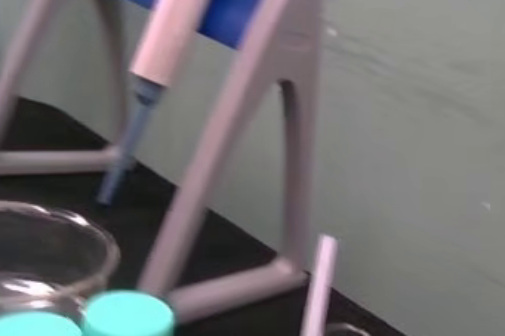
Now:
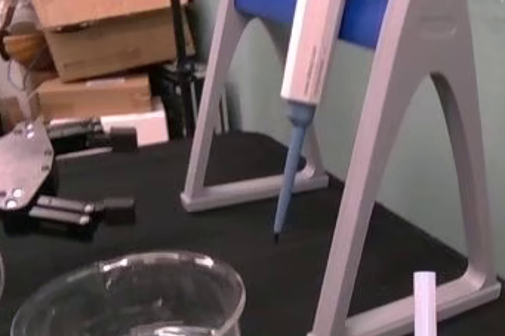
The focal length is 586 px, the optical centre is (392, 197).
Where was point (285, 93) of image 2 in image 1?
[137, 71]
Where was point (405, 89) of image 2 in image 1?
[259, 89]
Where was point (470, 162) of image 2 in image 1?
[300, 161]
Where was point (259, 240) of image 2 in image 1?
hidden
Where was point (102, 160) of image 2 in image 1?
out of view
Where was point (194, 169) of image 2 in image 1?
out of view
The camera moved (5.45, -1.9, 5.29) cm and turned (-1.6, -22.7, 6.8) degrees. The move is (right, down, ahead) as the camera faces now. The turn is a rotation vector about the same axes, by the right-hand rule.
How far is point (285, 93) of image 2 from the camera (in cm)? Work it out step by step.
Match in image 1: (137, 71)
Lens distortion: small
Without the rotation = (137, 71) rotated by (1.6, 22.7, -6.8) degrees = (370, 81)
Shift in x = 370 − 285 = 85 px
Pixels from centre = 370 − 392 = -22 px
Depth = (focal length × move right − pixels from centre × move ahead) / shift = (586 × 5.45 − (-22) × 5.29) / 85 = (3193.7 − (-116.38)) / 85 = 3310.08 / 85 = 38.9 cm
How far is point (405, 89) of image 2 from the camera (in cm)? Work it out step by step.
Match in image 1: (259, 89)
Lens distortion: small
Without the rotation = (259, 89) rotated by (1.6, 22.7, -6.8) degrees = (481, 76)
Shift in x = 481 − 405 = 76 px
Pixels from centre = 481 − 392 = 89 px
Depth = (focal length × move right − pixels from centre × move ahead) / shift = (586 × 5.45 − 89 × 5.29) / 76 = (3193.7 − 470.81) / 76 = 2722.89 / 76 = 35.8 cm
